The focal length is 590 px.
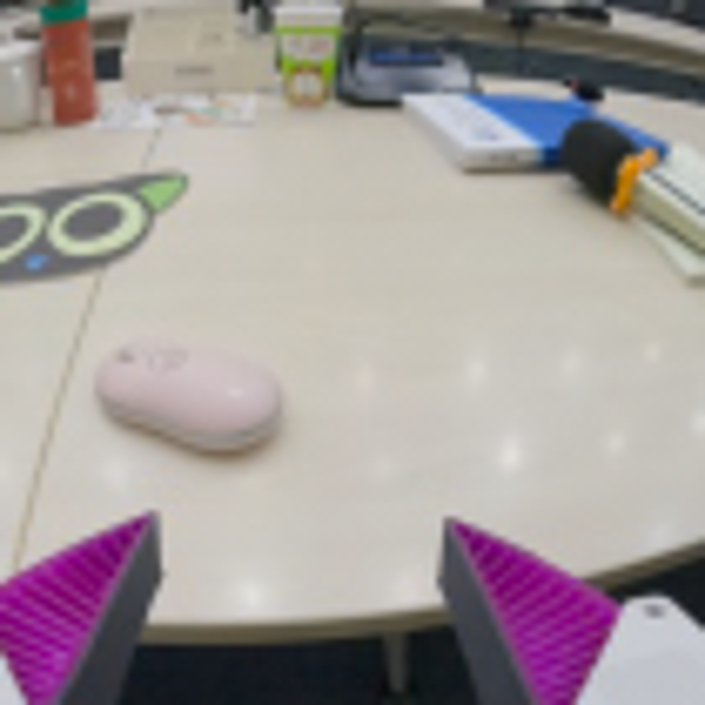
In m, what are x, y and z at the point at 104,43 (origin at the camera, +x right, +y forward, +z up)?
(-0.785, 1.573, 0.984)

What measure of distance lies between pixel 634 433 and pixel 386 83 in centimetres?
57.9

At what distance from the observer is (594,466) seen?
0.972 feet

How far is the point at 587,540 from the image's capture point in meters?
0.261

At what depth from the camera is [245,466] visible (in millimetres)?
286

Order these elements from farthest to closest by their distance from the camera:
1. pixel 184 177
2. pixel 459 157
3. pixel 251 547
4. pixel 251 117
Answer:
pixel 251 117, pixel 459 157, pixel 184 177, pixel 251 547

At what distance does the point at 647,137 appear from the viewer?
25.03 inches

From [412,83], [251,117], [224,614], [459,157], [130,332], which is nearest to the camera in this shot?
[224,614]

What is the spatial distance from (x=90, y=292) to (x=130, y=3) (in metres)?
1.788

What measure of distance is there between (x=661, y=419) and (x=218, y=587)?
0.878ft

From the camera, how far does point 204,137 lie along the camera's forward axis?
0.620 meters

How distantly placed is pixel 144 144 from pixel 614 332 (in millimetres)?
519

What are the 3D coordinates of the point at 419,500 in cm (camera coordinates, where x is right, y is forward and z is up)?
(3.3, 27.7, -7.1)

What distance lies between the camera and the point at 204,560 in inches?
9.59

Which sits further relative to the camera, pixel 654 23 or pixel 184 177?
pixel 654 23

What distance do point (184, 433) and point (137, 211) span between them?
0.271 m

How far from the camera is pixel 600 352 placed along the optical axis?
369 mm

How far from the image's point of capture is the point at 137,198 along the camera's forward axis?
1.621 ft

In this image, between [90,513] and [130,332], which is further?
[130,332]

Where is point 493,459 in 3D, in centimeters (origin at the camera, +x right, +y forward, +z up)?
(7.4, 29.9, -5.7)

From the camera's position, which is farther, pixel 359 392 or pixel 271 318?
pixel 271 318

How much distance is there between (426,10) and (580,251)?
5.060 ft

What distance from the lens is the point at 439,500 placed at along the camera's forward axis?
0.278m
